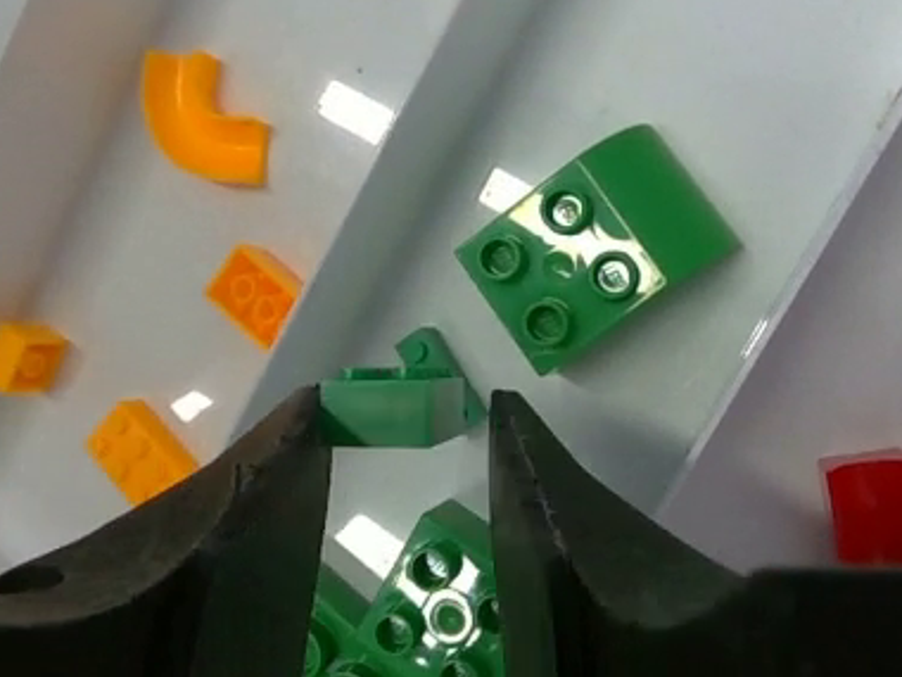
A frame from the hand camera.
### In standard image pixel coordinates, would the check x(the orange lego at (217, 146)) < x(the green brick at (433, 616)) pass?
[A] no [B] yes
B

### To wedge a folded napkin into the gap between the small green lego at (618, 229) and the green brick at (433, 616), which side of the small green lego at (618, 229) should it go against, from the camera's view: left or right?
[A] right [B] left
B

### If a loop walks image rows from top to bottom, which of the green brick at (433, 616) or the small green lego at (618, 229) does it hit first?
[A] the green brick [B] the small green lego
B

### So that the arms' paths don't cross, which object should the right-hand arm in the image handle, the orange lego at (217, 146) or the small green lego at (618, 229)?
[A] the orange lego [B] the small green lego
B

